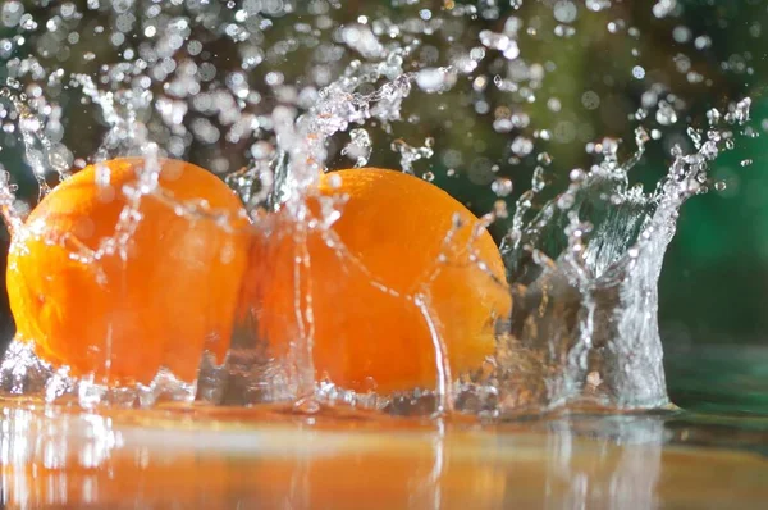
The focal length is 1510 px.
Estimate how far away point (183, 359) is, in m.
0.44
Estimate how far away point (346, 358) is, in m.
0.43
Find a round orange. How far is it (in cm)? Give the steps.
Position in the image: (376, 282)
Edge pixels: (248, 269), (510, 297)
Span in the image = sqrt((510 - 248)^2 + (297 - 269)^2) = 263 px
Real span ≈ 7.6 cm
Distance from the camera = focal length * real span / span in the image = 1510 * 7.6 / 263 = 43.6 cm
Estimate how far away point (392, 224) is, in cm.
44.0
